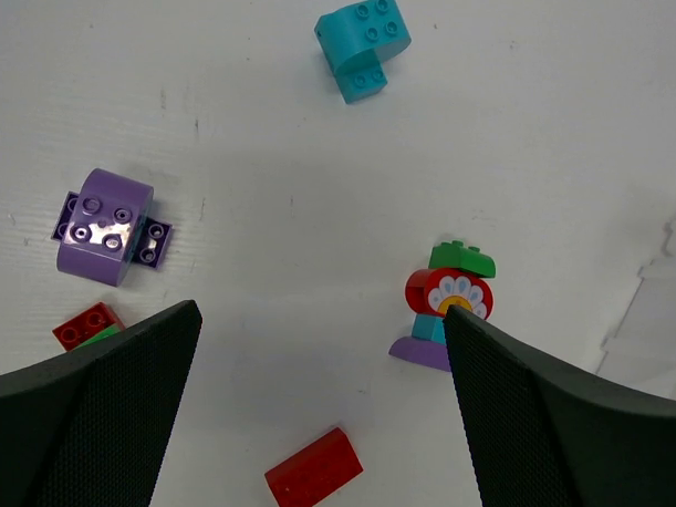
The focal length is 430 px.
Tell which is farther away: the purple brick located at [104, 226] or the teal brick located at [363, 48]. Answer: teal brick
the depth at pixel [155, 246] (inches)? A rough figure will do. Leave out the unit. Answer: 11
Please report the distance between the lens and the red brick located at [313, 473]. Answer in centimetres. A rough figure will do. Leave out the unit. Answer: 30
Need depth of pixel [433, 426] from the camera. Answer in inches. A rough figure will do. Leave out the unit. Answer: 14
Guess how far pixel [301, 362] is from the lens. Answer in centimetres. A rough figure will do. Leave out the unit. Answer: 32
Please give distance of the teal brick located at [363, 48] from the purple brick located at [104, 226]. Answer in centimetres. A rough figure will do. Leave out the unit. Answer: 20
